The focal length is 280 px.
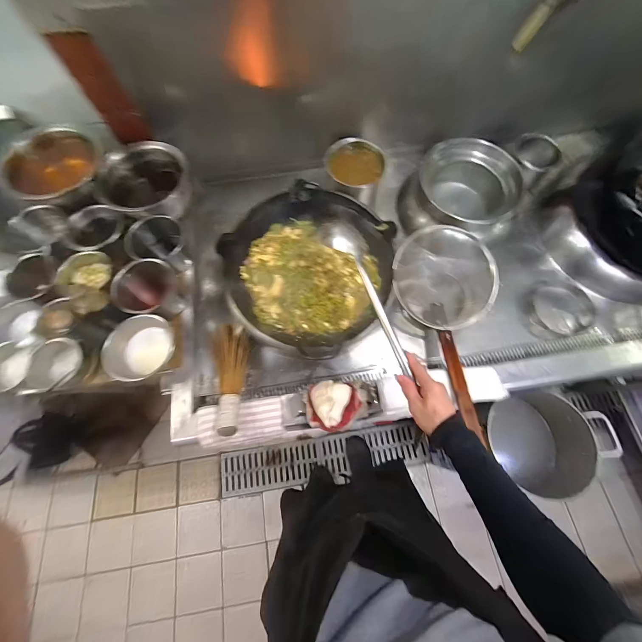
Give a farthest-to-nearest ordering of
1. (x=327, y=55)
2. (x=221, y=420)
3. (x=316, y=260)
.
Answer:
(x=327, y=55) → (x=316, y=260) → (x=221, y=420)

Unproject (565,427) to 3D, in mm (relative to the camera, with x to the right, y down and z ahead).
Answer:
(781, 341, 899)

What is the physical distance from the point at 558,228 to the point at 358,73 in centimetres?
94.0

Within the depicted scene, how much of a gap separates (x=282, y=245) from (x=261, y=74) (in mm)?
821

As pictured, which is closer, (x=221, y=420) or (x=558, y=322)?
(x=221, y=420)

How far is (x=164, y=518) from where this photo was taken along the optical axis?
1.308 metres

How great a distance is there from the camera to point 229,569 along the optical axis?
1.244 meters

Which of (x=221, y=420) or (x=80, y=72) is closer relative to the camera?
(x=221, y=420)

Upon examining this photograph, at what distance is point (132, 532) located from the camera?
1.300m

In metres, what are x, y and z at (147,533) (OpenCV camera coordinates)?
(-0.802, 0.981, 1.298)

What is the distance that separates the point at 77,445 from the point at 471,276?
1.915 metres

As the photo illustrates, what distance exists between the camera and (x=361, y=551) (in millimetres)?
342

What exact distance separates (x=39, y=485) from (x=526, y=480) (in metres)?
2.073

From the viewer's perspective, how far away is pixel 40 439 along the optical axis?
1270mm

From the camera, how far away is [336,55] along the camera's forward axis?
108.3 centimetres

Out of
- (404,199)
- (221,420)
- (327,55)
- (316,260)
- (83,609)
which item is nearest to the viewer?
(221,420)

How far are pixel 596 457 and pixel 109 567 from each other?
194.5cm

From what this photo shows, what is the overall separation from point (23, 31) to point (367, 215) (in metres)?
1.020

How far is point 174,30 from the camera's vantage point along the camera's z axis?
36.50 inches

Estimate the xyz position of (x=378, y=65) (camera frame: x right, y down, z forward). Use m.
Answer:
(0.220, -0.978, 1.077)

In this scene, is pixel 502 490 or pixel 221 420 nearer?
pixel 502 490

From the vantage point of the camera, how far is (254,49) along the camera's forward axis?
1.052m

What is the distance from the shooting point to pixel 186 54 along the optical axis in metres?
0.982
